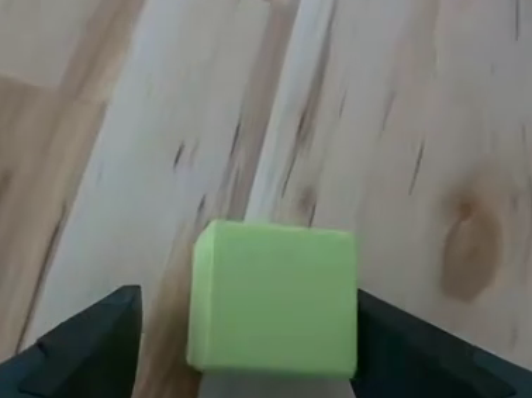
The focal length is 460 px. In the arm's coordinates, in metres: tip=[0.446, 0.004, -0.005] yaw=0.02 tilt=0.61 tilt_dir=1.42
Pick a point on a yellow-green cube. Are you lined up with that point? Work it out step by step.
Yellow-green cube: at (273, 300)
Going straight down, the gripper lands at: (247, 309)
Error right in the image ≈ 0.000 m
Error up in the image ≈ 0.001 m
Image right, in the arm's axes = (cos(yaw), sin(yaw)) = (cos(0.02), sin(0.02)) = (1.000, 0.020)
Image up, in the arm's axes = (-sin(yaw), cos(yaw)) = (-0.020, 1.000)
Move = error right × image right + error up × image up = 0.000 × (1.000, 0.020) + 0.001 × (-0.020, 1.000) = (0.000, 0.001) m
Goal = tip + move = (0.446, 0.004) + (0.000, 0.001) = (0.446, 0.005) m
Distance to move = √(0.000² + 0.001²) = 0.001 m
Lined up (within 0.02 m)? 0.001 < 0.02, so yes
